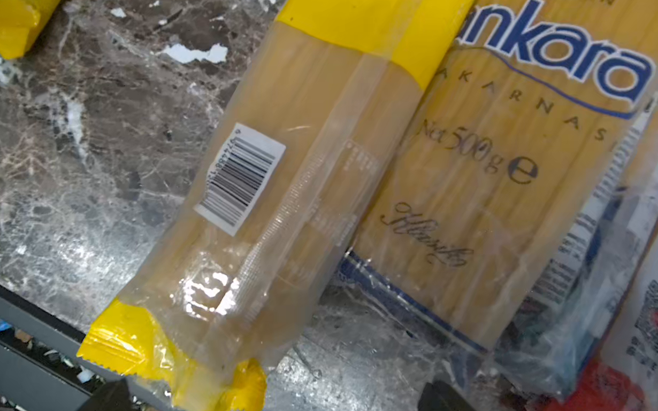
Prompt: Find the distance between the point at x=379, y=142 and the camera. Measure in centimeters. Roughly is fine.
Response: 14

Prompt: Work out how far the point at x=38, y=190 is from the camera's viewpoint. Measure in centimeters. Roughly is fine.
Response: 15

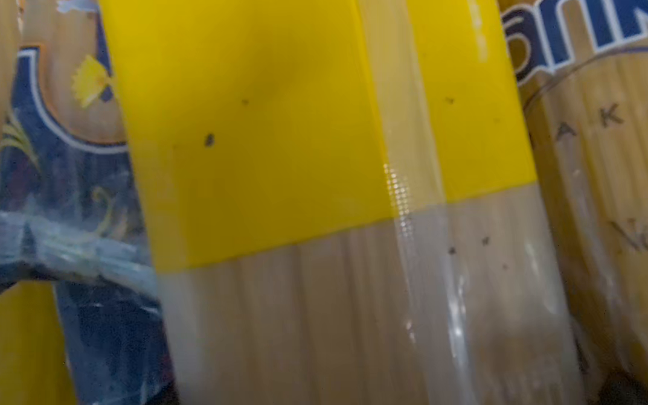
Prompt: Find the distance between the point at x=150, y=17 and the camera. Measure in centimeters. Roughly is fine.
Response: 8

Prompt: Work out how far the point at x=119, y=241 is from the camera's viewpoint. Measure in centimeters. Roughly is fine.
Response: 10

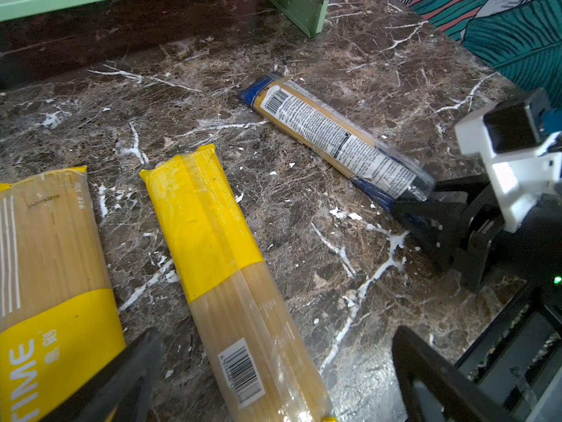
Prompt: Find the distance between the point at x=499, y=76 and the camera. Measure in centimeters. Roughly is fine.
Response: 45

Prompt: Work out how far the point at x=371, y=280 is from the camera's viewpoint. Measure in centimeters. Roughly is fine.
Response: 26

